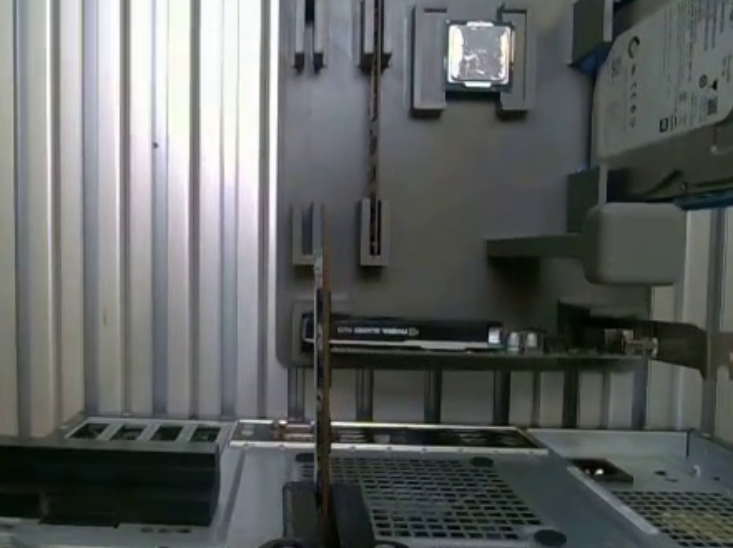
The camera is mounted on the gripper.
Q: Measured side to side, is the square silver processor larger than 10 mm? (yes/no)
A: Yes.
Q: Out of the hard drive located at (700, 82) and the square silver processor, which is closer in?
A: hard drive
